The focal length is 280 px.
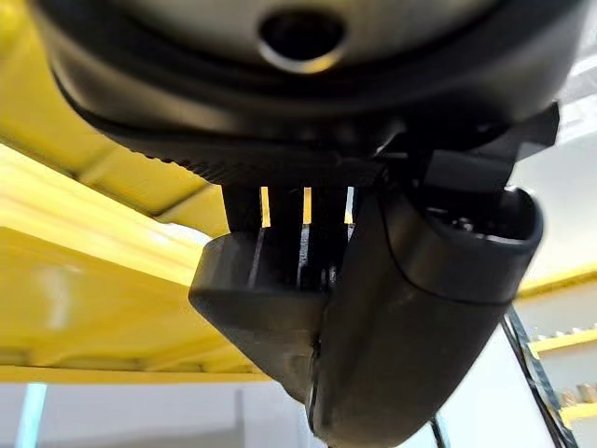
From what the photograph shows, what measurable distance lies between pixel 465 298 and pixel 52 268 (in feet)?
0.559

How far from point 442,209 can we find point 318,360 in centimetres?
6.4

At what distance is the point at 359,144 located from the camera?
0.057 meters

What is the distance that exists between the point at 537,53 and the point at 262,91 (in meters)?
0.049

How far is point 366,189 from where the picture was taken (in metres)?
0.076

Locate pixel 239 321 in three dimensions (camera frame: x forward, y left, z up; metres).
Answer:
(0.098, 0.025, -0.030)

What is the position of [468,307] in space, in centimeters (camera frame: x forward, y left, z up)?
(6.5, -3.7, -1.7)

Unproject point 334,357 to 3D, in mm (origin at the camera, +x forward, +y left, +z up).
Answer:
(86, -7, -37)

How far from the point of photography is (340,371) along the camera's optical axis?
0.282ft

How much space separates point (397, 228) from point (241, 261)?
5.9 cm

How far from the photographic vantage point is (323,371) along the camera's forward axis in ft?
0.302

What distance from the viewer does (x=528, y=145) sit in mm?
58

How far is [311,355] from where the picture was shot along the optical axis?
10.1 centimetres

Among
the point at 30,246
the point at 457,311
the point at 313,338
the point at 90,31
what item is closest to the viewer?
the point at 90,31

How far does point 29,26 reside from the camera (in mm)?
157

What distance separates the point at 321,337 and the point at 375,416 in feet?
0.098

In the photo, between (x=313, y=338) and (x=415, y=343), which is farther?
(x=313, y=338)

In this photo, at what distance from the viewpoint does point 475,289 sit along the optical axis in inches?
2.48

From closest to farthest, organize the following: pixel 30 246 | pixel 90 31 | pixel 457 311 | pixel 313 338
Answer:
pixel 90 31, pixel 457 311, pixel 313 338, pixel 30 246

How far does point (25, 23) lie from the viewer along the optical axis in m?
0.155

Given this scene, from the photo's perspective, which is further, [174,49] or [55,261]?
[55,261]

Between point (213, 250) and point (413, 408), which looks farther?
point (213, 250)
